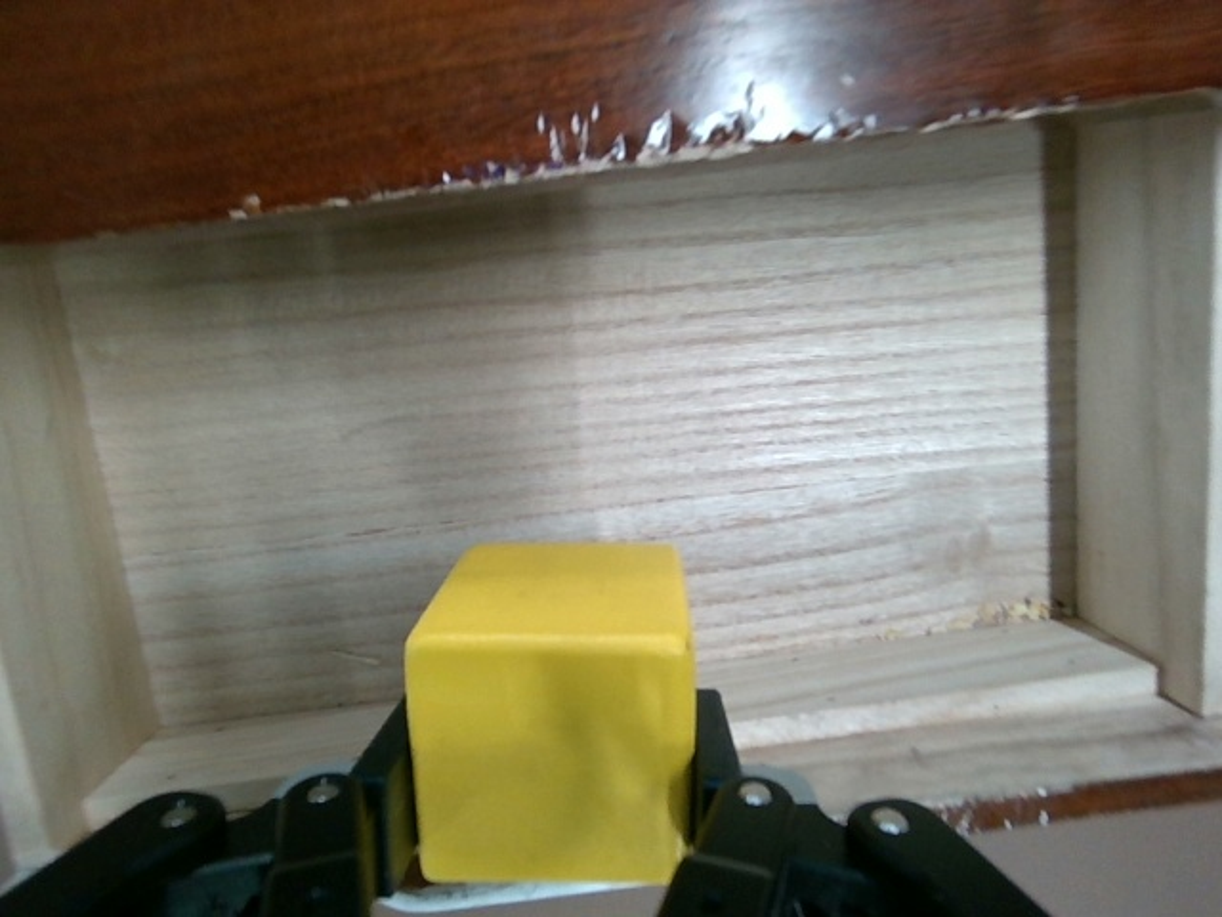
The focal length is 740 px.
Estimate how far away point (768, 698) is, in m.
0.20
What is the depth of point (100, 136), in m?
0.13
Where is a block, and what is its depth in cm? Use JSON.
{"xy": [548, 660], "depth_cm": 13.7}
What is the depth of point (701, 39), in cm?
13.4
